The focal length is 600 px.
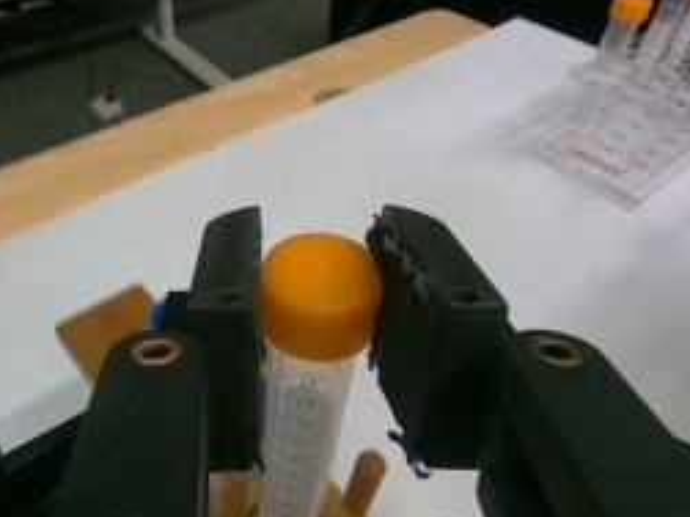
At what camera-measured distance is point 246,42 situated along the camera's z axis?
1882mm

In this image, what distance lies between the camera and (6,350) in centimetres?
28.8

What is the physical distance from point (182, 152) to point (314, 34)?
1.649 m

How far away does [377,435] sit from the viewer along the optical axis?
0.285 m

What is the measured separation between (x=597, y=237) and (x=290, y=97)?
27.7cm

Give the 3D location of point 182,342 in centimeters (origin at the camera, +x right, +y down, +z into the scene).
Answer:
(-2.0, 1.0, 7.0)

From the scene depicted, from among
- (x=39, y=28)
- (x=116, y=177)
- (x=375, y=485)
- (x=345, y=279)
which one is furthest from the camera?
(x=39, y=28)

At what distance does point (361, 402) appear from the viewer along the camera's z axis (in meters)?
0.297

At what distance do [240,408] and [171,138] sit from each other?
427mm

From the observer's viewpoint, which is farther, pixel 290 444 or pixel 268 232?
pixel 268 232

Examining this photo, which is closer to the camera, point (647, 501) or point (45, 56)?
point (647, 501)

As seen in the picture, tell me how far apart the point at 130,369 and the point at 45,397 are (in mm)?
246

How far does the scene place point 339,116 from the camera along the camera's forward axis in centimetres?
48.1

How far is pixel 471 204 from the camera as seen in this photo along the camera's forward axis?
41.8 centimetres

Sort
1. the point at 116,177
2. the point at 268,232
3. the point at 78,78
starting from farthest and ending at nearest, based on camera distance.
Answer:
1. the point at 78,78
2. the point at 116,177
3. the point at 268,232

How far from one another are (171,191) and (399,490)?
0.237 meters

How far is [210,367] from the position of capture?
74 millimetres

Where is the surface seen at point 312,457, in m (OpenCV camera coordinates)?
(-0.007, 0.038, 0.114)

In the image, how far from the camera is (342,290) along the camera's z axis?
0.290 feet

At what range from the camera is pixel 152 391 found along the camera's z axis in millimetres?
62

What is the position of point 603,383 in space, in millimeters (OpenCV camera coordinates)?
(28, 14, 70)

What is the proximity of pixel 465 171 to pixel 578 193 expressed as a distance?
78 mm

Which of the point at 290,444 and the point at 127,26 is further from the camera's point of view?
the point at 127,26
